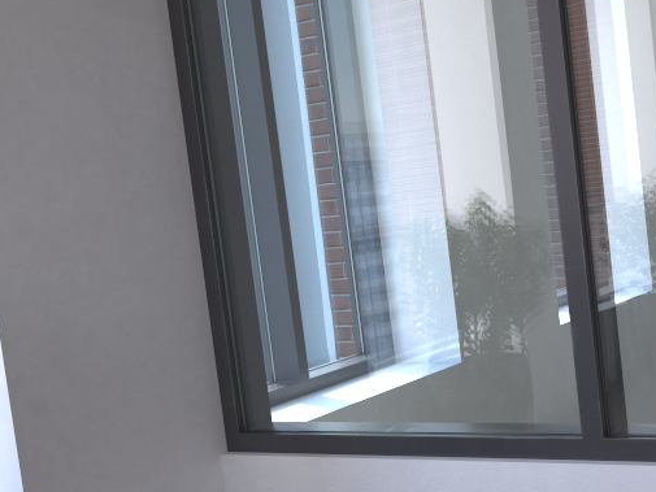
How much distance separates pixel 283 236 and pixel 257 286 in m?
0.19

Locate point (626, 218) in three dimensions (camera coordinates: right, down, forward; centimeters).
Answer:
(75, -7, 284)

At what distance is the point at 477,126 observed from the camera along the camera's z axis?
3071mm

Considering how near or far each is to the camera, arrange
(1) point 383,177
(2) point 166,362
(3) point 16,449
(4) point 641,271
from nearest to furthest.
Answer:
1. (4) point 641,271
2. (3) point 16,449
3. (1) point 383,177
4. (2) point 166,362

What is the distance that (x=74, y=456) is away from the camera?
3196 mm

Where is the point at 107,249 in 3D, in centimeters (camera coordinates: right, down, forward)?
(-63, 1, 336)

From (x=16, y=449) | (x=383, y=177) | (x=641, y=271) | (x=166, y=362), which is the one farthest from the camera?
(x=166, y=362)

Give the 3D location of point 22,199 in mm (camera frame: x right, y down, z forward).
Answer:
(-807, -121, 3140)

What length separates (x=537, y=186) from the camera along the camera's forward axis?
2.98 meters

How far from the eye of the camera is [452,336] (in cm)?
318

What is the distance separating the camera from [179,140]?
3635 millimetres

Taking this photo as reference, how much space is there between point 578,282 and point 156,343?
1.30 metres

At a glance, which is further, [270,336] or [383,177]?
[270,336]

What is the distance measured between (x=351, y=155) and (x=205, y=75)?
1.93ft

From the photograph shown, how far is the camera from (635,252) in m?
2.84

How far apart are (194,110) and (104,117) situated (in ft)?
1.07

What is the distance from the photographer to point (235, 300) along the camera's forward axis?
363 centimetres

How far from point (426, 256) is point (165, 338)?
2.83ft

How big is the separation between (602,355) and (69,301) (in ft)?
4.77

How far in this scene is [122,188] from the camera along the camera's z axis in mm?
3427

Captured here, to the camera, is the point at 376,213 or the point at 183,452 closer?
the point at 376,213

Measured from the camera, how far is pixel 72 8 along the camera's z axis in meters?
3.34
